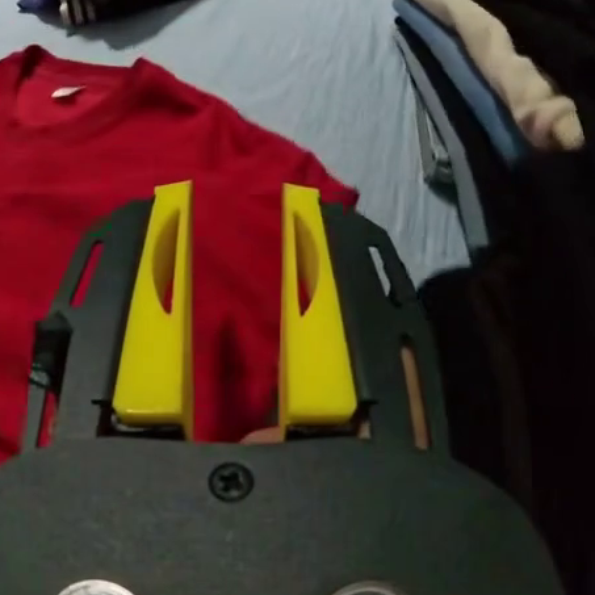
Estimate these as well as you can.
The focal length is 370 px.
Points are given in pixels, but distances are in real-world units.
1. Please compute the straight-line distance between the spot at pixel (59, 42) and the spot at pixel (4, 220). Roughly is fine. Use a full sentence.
The distance separating the spot at pixel (59, 42) and the spot at pixel (4, 220) is roughly 28 cm.
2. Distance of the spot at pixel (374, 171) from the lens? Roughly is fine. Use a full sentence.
From the viewpoint of this photo, the spot at pixel (374, 171) is 29 cm away.
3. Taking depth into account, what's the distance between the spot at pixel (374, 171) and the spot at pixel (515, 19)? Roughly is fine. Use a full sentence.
The spot at pixel (374, 171) and the spot at pixel (515, 19) are 16 cm apart.
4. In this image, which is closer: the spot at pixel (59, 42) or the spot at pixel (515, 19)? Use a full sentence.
Of the spot at pixel (59, 42) and the spot at pixel (515, 19), nearest the camera position is the spot at pixel (515, 19).
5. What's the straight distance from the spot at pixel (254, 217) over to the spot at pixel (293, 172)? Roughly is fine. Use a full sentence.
The spot at pixel (254, 217) and the spot at pixel (293, 172) sit about 5 cm from each other.
